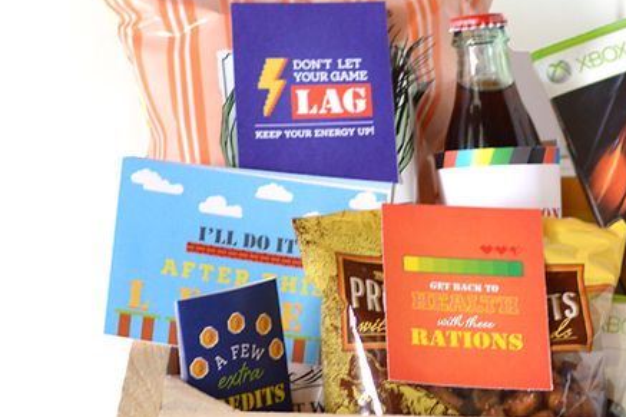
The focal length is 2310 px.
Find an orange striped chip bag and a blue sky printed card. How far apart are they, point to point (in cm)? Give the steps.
Orange striped chip bag: at (201, 45), depth ~ 124.7 cm
Blue sky printed card: at (217, 244), depth ~ 120.1 cm
Gap across the image ~ 11.0 cm
Depth gap = 124.7 - 120.1 = 4.6 cm
Distance = sqrt(gap across the image**2 + depth gap**2) = sqrt(11.0**2 + 4.6**2) = 11.9 cm
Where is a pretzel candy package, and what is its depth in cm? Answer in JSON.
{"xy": [366, 323], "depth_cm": 114.6}
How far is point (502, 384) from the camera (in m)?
1.130
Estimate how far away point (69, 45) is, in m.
1.266
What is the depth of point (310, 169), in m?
1.239
